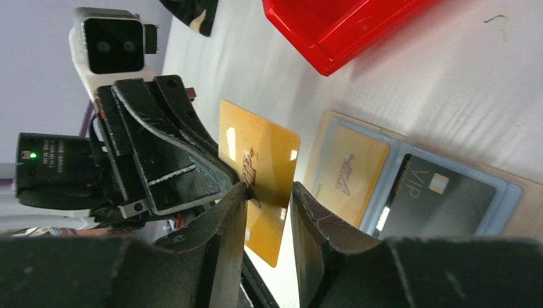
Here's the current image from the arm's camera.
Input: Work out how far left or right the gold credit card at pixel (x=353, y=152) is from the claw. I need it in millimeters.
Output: 69 mm to the right
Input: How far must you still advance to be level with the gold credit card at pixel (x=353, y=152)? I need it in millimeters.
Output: 62 mm
